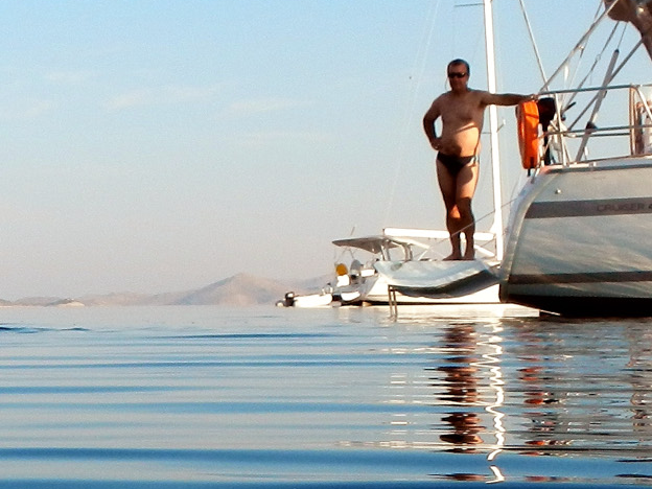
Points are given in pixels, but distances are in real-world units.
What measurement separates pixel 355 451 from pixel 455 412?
1100mm

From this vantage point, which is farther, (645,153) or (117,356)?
(645,153)

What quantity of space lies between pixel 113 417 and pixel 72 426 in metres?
0.39

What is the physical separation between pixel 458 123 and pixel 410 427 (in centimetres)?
994

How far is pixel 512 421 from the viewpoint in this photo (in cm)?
463

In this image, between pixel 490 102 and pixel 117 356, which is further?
pixel 490 102

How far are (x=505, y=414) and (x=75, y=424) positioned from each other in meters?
1.40

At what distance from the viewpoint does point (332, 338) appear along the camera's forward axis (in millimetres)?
11952

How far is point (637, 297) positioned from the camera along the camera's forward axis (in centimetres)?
1341

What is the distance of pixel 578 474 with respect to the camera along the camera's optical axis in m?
3.33

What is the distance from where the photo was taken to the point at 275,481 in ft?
11.3

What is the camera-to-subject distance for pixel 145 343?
13313 millimetres

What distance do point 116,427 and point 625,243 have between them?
8642 mm

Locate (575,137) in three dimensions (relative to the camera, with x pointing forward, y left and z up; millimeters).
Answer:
(13319, -2052, 882)

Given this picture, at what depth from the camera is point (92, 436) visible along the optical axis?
4.67 m

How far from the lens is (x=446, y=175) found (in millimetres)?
14861

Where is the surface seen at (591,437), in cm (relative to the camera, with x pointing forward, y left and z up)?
(412, -69, -50)

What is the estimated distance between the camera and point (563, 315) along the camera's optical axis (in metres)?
14.5

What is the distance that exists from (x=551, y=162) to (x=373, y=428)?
9.20m

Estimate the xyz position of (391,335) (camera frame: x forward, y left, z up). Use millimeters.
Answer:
(11763, -483, -691)
